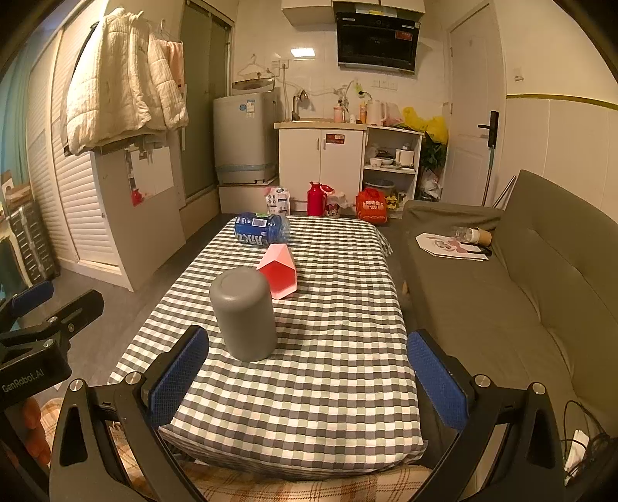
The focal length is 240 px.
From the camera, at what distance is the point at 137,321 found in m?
0.920

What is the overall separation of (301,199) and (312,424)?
197.5 cm

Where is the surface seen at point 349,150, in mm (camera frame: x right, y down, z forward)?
(327, -882, 1775)

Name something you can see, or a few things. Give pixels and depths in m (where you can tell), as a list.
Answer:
- blue bottle [261,229]: 0.482 m
- grey sofa [521,293]

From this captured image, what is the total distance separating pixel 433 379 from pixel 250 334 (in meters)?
0.210

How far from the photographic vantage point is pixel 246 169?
1877 millimetres

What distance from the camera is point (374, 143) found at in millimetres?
1896

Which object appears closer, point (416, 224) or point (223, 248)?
point (223, 248)

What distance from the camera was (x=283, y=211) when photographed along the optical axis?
197.6cm

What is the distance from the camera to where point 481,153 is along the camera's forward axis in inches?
47.28

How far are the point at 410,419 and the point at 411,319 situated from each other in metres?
0.879

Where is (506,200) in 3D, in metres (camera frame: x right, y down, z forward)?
(1.097, -0.330, 0.958)

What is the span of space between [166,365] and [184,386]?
12 mm

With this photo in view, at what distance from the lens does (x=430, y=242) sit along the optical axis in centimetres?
97.6

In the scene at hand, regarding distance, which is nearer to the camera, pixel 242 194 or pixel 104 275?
pixel 104 275

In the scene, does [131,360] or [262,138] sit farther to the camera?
[262,138]

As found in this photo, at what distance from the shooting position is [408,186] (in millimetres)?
2010

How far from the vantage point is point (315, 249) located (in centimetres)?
51.0
